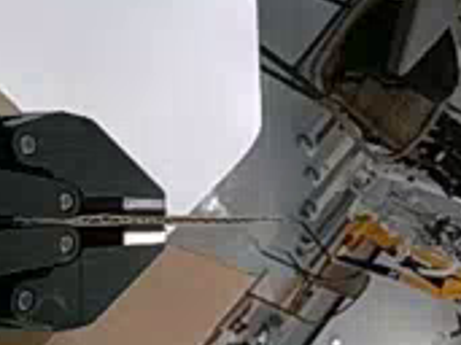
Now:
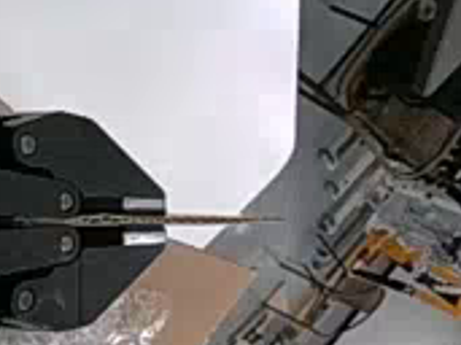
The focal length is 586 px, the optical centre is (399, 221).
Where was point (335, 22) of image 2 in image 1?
[308, 3]
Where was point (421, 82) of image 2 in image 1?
[396, 60]
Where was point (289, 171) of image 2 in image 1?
[264, 155]
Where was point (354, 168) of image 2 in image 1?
[334, 153]
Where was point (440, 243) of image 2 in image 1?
[423, 227]
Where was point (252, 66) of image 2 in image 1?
[208, 38]
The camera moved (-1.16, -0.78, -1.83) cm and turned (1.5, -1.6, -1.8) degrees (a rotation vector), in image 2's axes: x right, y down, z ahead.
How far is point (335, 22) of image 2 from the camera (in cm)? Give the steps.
Same point in image 1: (308, 3)
Lens distortion: small
With the camera's turn undone = (308, 3) rotated by (-1.5, 1.6, 1.8) degrees = (332, 19)
Parallax in x = 332 − 335 = -3 px, too small to triangulate
Depth by eye ≈ 250.8 cm
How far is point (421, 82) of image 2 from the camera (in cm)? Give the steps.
Same point in image 1: (396, 60)
Lens distortion: small
With the camera's turn undone = (396, 60) rotated by (-1.5, 1.6, 1.8) degrees = (417, 77)
Parallax in y = 77 − 82 = -5 px, too small to triangulate
Depth by eye ≈ 140.1 cm
